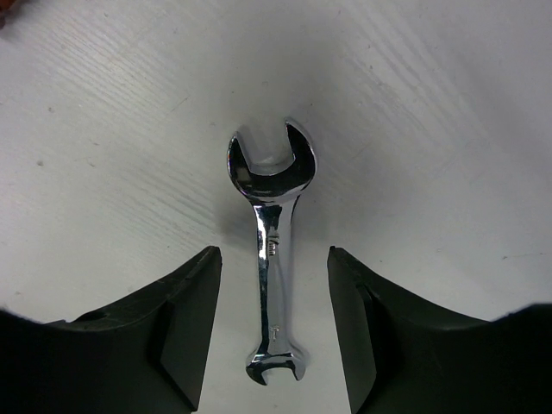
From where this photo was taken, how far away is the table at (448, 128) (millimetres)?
125 millimetres
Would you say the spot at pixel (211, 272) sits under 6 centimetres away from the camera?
No
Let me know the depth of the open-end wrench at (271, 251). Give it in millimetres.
159 millimetres
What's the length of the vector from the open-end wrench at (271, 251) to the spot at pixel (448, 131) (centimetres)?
8.9 centimetres
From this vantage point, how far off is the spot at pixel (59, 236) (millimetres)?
153 millimetres
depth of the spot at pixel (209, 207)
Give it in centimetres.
14.4 centimetres
